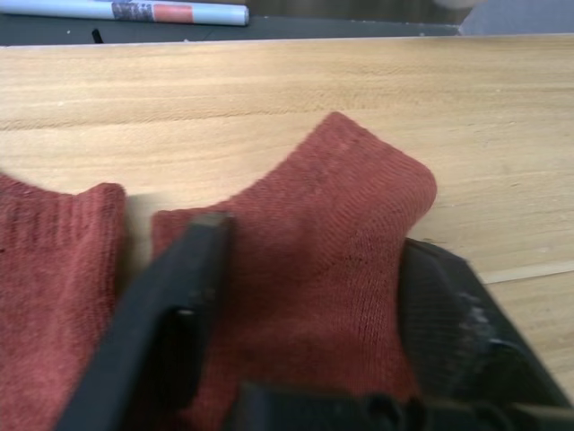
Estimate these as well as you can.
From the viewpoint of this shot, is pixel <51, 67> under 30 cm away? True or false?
True.
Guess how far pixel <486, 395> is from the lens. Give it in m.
0.06 m.
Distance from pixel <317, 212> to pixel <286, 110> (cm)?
6 cm.
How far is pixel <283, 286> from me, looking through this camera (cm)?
9 cm.
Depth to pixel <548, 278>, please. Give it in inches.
5 in.
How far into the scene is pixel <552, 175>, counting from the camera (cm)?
14 cm.
